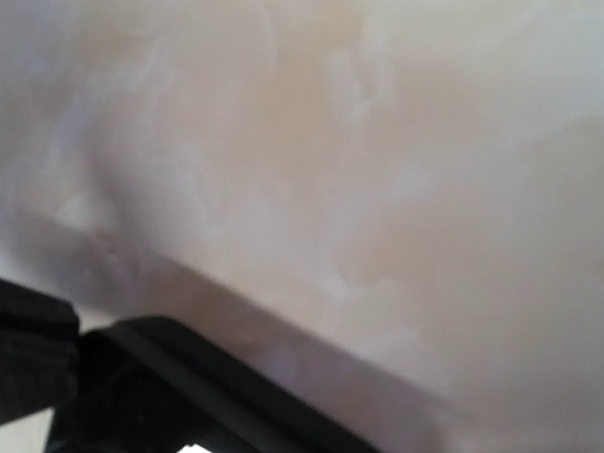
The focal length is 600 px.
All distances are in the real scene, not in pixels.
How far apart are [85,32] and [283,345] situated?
3.72 inches

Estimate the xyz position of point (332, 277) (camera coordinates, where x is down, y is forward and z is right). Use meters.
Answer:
(0.009, 0.109, 0.005)

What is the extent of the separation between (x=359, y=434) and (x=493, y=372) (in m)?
0.027

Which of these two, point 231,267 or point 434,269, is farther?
point 231,267

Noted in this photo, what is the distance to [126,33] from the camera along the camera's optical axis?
0.451 feet

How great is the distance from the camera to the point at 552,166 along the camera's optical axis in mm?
91

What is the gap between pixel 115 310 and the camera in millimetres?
136

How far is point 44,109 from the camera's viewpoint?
152 millimetres

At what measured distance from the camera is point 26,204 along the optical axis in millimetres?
154

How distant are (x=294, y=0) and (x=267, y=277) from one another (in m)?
0.055

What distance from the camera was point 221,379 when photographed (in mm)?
110

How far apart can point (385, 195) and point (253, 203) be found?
0.028 meters

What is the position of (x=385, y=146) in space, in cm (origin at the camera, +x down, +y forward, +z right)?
(-1.4, 10.5, 1.5)

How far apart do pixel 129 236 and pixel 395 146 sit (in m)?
0.065

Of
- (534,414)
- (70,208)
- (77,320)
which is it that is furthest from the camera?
(70,208)

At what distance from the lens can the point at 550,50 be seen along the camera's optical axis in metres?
0.091

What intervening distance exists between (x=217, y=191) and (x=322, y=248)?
0.088 ft

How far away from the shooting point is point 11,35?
0.162m

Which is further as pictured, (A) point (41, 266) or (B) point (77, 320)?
(A) point (41, 266)

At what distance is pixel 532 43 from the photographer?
0.092 metres

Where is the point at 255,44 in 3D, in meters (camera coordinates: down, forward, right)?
(-0.037, 0.119, -0.009)

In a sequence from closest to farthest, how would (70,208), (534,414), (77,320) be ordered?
(534,414) → (77,320) → (70,208)

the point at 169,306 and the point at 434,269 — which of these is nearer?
the point at 434,269
